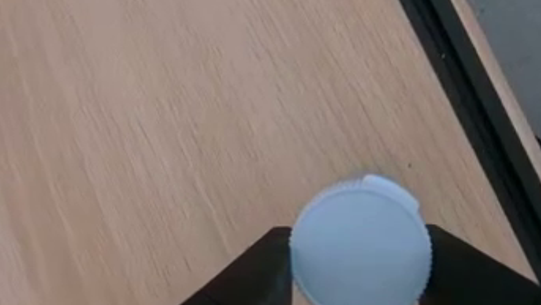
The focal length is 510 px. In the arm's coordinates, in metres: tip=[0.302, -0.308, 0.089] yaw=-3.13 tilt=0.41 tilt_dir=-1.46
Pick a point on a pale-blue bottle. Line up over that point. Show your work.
Pale-blue bottle: pixel (361, 250)
Spot straight below the gripper: (351, 246)
Offset right in the picture ≈ 0.001 m
Offset up in the picture ≈ 0.002 m
Picture right, in the arm's axes = (cos(yaw), sin(yaw)) = (cos(-3.13), sin(-3.13)) = (-1.000, -0.012)
Picture up, in the arm's axes = (-sin(yaw), cos(yaw)) = (0.012, -1.000)
Move = offset right * picture right + offset up * picture up = 0.001 * (-1.000, -0.012) + 0.002 * (0.012, -1.000) = (-0.001, -0.002) m
Target = tip + move = (0.302, -0.308) + (-0.001, -0.002) = (0.301, -0.310) m
Distance to move = sqrt((-0.001)^2 + (-0.002)^2) = 0.002 m
Lined up already (within 0.02 m)? 0.002 < 0.02, so yes
